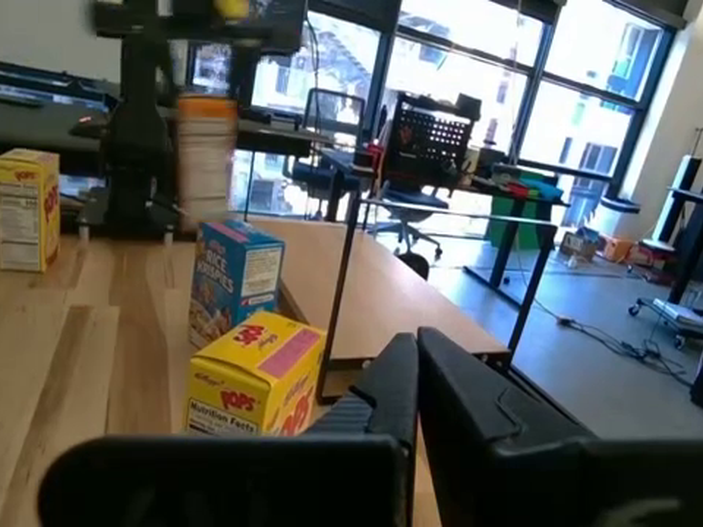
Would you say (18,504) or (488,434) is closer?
(488,434)

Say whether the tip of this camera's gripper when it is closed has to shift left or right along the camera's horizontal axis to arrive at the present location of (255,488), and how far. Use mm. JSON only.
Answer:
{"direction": "left", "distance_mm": 23}

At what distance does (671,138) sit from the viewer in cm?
437.9

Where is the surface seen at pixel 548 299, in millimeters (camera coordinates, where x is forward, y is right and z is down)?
(3435, 1456, 264)

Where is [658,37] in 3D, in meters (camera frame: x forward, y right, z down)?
(4.232, 2.847, -2.100)

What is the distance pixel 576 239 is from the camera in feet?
15.691

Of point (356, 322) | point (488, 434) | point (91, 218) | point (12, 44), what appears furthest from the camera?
point (12, 44)

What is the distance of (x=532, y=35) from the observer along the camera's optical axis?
12.726 ft

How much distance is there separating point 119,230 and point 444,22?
11.845 ft

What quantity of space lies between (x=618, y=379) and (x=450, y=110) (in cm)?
167.5

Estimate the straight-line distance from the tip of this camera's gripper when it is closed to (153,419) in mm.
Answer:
312

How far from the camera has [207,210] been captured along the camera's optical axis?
463mm

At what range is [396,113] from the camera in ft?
7.783

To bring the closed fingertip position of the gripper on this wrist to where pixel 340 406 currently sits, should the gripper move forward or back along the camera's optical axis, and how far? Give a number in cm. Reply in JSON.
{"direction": "back", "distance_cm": 4.0}

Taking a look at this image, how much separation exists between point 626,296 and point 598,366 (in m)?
1.715

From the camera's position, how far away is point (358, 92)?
358.4 cm

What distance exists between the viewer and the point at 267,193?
3410 mm

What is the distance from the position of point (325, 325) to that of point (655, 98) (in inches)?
203.29

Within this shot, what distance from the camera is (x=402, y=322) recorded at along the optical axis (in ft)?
1.605

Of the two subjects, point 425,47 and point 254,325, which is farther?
point 425,47

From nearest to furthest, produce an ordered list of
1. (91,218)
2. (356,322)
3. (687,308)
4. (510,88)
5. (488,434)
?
(488,434)
(356,322)
(91,218)
(687,308)
(510,88)

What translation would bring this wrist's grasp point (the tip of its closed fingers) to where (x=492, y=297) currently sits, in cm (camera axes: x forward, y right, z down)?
(321.3, 98.8, 22.5)

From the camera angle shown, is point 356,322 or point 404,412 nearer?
point 404,412

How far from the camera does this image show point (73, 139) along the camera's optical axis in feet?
3.155

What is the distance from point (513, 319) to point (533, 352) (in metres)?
0.437

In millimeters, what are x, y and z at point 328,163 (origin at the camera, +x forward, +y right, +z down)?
(2822, -129, -593)

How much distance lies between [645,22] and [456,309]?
4947mm
